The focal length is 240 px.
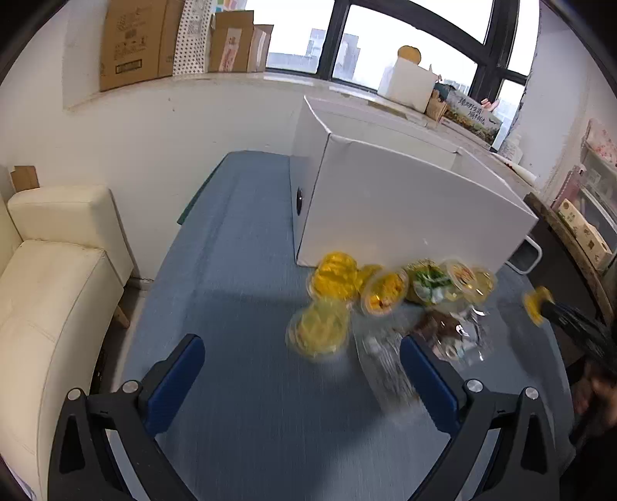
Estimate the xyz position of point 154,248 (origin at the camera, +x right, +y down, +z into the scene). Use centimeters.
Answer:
(-46.7, -5.7, 63.0)

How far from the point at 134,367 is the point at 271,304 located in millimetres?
117

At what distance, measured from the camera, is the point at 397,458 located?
0.113 metres

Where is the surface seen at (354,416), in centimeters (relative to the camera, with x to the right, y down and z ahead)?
(3.4, 10.0, 13.3)

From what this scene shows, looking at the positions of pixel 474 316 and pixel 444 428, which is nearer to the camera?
pixel 444 428

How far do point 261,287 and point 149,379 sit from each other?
5.06 inches

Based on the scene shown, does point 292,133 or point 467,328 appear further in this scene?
point 292,133

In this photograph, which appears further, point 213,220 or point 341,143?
point 213,220

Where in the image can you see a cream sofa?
(58,270)

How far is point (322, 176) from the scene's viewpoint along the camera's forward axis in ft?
0.490

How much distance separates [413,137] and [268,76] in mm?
352

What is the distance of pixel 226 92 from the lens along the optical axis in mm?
342

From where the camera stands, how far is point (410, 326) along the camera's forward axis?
0.192 metres

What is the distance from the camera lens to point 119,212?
522 millimetres

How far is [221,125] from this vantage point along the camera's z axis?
0.392m

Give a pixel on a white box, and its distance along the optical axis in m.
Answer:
(405, 216), 0.175 m

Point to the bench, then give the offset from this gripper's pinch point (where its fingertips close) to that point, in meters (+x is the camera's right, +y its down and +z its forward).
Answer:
[247,293], offset (-0.045, -0.014, 0.053)

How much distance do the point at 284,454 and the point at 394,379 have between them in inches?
3.79

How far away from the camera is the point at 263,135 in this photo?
41.4 centimetres

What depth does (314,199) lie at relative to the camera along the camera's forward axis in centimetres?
16.3
